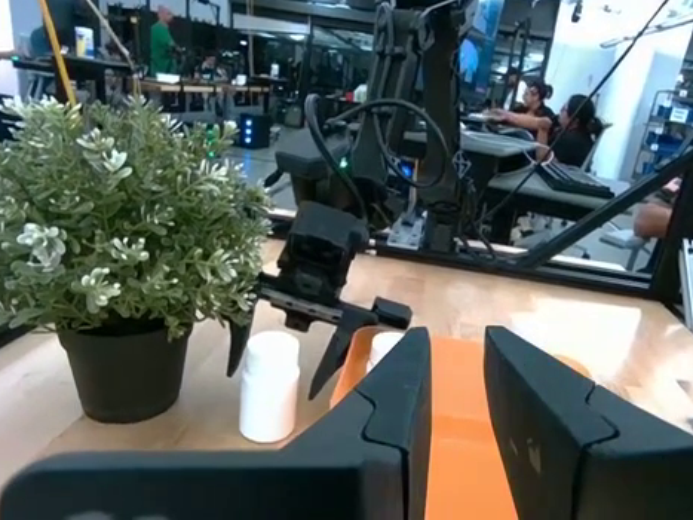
Operator: A mislabeled point sits on the bottle at x=272, y=366 although it was supposed to mark the potted plant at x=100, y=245. Is the mistake an offset to the right or left?
Robot: right
Operator: If the gripper's shell got scuffed by the potted plant, which side, right or left in the camera's view, would the scuff least likely be on?
Robot: right
